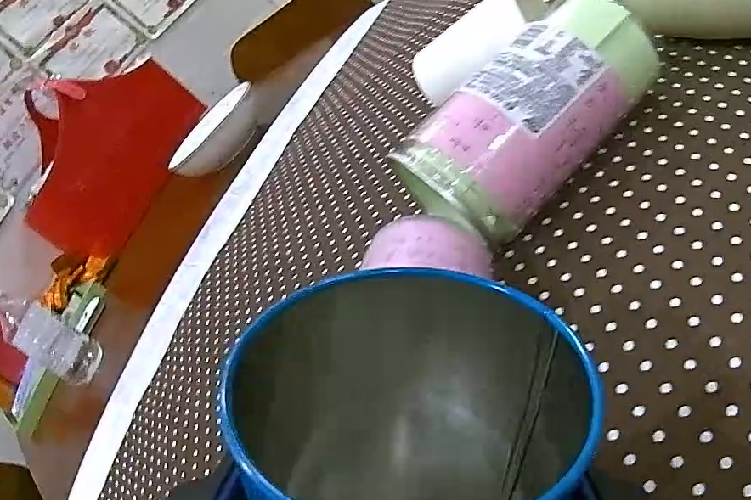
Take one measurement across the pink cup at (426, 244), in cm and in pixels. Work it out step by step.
True size: about 4.6 cm
Opposite edges: (372, 240), (487, 250)
Size in pixels = sqrt((487 - 372)^2 + (250 - 240)^2) = 115 px
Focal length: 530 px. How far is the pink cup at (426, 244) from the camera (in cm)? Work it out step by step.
Depth = focal length * true size / size in pixels = 530 * 4.6 / 115 = 21.2 cm
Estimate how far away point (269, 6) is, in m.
1.433
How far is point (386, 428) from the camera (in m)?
0.133
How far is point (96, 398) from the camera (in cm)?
51.2
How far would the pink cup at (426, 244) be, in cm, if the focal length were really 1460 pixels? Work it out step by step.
Depth = focal length * true size / size in pixels = 1460 * 4.6 / 115 = 58.4 cm
